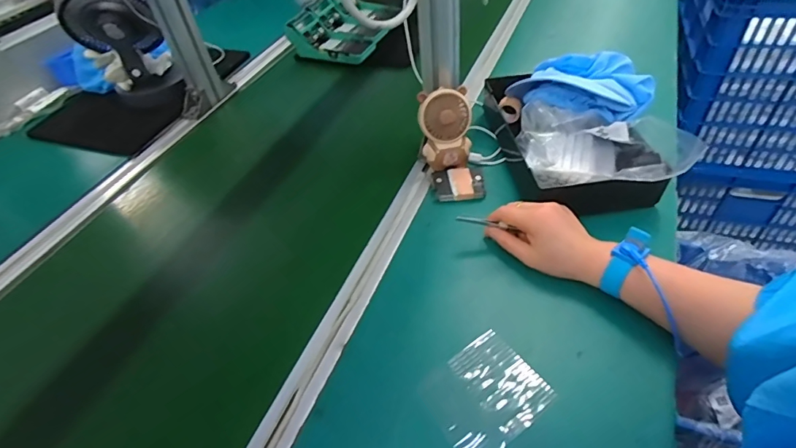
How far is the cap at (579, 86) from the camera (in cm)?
62.3
